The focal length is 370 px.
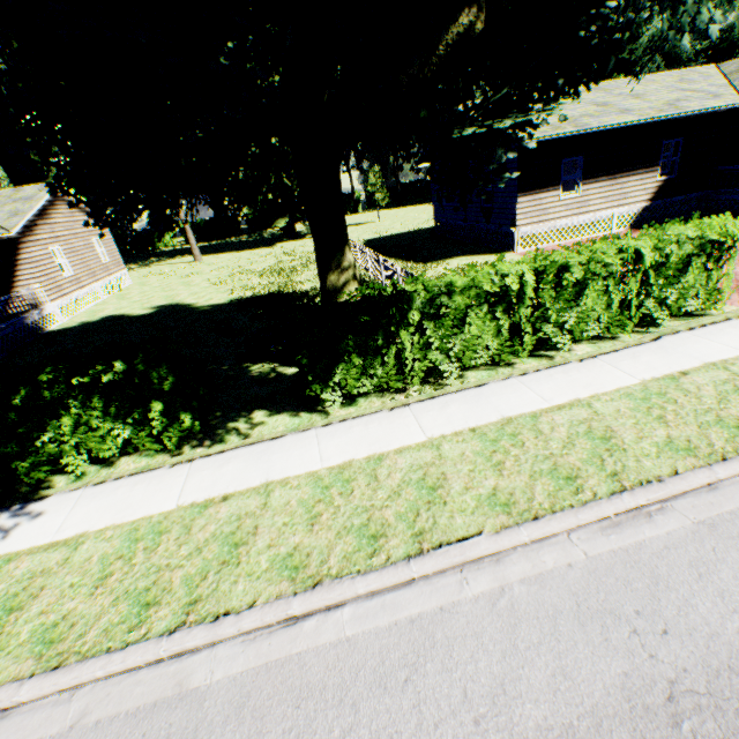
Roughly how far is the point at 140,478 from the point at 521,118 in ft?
28.4

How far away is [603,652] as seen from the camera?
3242 millimetres

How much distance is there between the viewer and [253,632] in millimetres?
3875

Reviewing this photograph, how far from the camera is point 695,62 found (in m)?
52.6

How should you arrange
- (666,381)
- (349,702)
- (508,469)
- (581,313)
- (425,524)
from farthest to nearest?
(581,313), (666,381), (508,469), (425,524), (349,702)

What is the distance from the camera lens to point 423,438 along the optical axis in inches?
240

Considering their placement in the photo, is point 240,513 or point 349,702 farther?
point 240,513

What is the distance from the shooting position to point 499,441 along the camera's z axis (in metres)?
5.72

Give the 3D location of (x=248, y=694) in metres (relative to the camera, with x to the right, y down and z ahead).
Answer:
(-1.11, 2.98, 3.38)

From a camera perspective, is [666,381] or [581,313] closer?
[666,381]

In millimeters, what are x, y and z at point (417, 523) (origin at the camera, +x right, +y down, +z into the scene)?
(598, 1925, 4613)

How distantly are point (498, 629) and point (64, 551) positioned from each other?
569 centimetres

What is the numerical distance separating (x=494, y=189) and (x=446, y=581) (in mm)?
18134

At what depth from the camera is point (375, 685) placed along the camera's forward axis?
130 inches

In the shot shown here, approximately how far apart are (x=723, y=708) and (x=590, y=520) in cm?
175

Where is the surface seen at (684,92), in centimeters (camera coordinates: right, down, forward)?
(1438, -1264, 1689)

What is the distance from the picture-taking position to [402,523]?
4.65 m

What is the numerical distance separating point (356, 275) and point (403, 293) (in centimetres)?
165

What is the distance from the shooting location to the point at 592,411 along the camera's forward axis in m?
6.01

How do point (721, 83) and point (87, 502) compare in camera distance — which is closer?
point (87, 502)

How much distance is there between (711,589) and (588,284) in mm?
5651

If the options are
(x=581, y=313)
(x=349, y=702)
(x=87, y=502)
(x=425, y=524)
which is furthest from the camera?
(x=581, y=313)

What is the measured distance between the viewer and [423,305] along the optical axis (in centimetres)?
690
